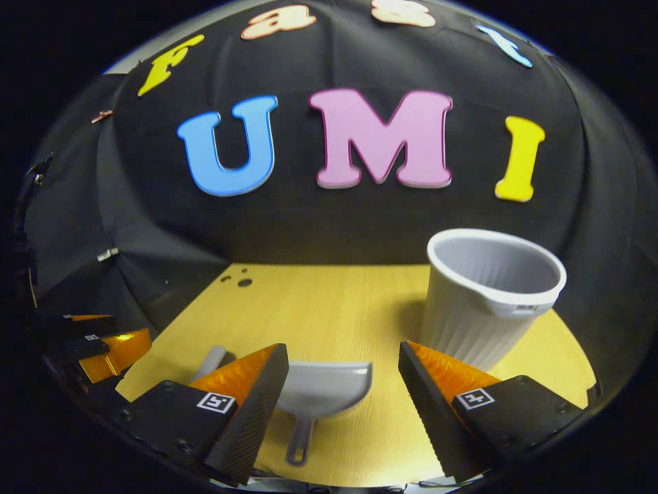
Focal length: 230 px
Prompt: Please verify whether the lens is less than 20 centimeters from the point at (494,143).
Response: nope

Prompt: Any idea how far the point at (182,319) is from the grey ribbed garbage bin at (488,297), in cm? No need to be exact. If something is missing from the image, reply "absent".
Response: 66 centimeters

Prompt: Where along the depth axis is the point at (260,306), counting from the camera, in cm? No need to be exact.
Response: 54 centimeters

